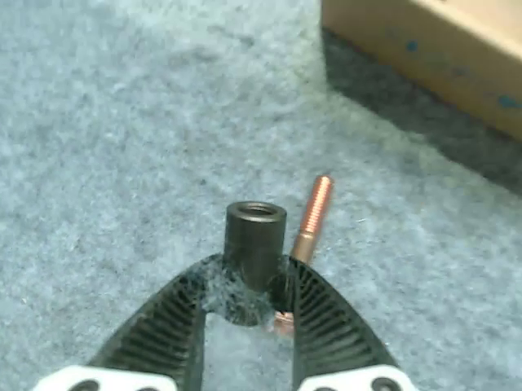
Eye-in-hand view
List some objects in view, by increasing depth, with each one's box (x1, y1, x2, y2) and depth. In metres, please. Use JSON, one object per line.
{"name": "cardboard box", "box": [321, 0, 522, 141], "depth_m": 0.134}
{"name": "copper threaded stud", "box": [274, 175, 334, 336], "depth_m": 0.169}

